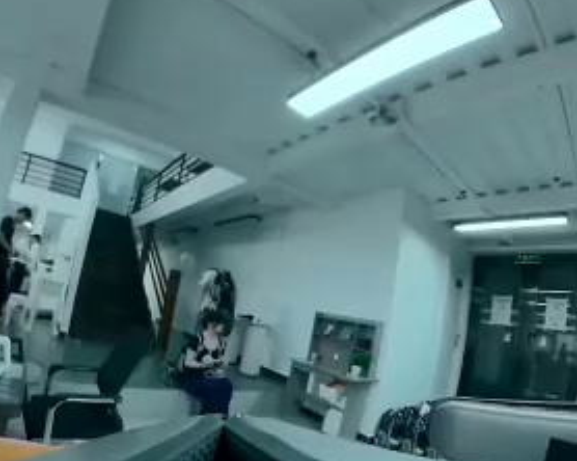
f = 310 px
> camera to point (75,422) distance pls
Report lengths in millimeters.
Depth: 1185mm.
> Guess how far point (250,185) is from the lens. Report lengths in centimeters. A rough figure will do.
The depth is 366cm.
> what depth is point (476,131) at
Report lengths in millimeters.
Close to 2468mm.
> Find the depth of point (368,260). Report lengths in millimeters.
Looks like 3575mm.
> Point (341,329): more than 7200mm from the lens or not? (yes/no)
no
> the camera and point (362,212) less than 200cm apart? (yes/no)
no
